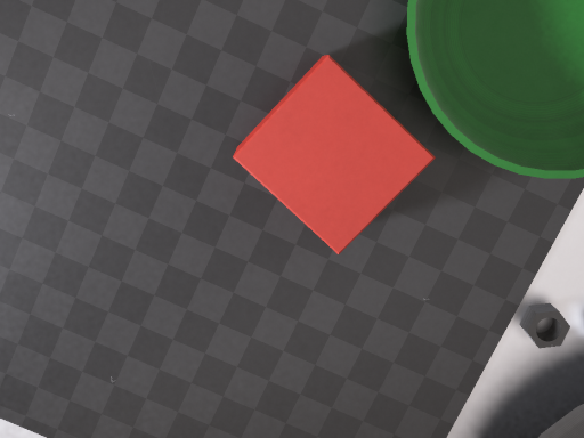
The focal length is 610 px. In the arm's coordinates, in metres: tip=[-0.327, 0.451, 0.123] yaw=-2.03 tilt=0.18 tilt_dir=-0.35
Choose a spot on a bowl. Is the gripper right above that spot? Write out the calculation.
Bowl: at (528, 29)
Going straight down, the gripper lands at: (297, 188)
Offset right in the image ≈ 0.092 m
Offset up in the image ≈ 0.059 m
Image right, in the arm's axes = (cos(yaw), sin(yaw)) = (cos(-2.03), sin(-2.03)) = (-0.443, -0.896)
Image up, in the arm's axes = (-sin(yaw), cos(yaw)) = (0.896, -0.443)
Move = offset right × image right + offset up × image up = 0.092 × (-0.443, -0.896) + 0.059 × (0.896, -0.443) = (0.012, -0.109) m
New position = tip + move = (-0.327, 0.451) + (0.012, -0.109) = (-0.315, 0.342) m
Distance to move = √(0.012² + (-0.109)²) = 0.110 m
Lined up (within 0.02 m)? 0.110 ≥ 0.02, so no
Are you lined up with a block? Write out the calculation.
Block: at (332, 154)
Going straight down, the gripper lands at: (297, 188)
Offset right in the image ≈ 0.013 m
Offset up in the image ≈ 0.013 m
Image right, in the arm's axes = (cos(yaw), sin(yaw)) = (cos(-2.03), sin(-2.03)) = (-0.443, -0.896)
Image up, in the arm's axes = (-sin(yaw), cos(yaw)) = (0.896, -0.443)
Move = offset right × image right + offset up × image up = 0.013 × (-0.443, -0.896) + 0.013 × (0.896, -0.443) = (0.006, -0.017) m
New position = tip + move = (-0.327, 0.451) + (0.006, -0.017) = (-0.321, 0.434) m
Distance to move = √(0.006² + (-0.017)²) = 0.018 m
Lined up (within 0.02 m)? 0.018 < 0.02, so yes
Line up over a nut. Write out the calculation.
Nut: at (552, 333)
Going straight down, the gripper lands at: (297, 188)
Offset right in the image ≈ 0.111 m
Offset up in the image ≈ -0.070 m
Image right, in the arm's axes = (cos(yaw), sin(yaw)) = (cos(-2.03), sin(-2.03)) = (-0.443, -0.896)
Image up, in the arm's axes = (-sin(yaw), cos(yaw)) = (0.896, -0.443)
Move = offset right × image right + offset up × image up = 0.111 × (-0.443, -0.896) + (-0.070) × (0.896, -0.443) = (-0.112, -0.068) m
New position = tip + move = (-0.327, 0.451) + (-0.112, -0.068) = (-0.439, 0.383) m
Distance to move = √((-0.112)² + (-0.068)²) = 0.131 m
Lined up already (within 0.02 m)? 0.131 ≥ 0.02, so no
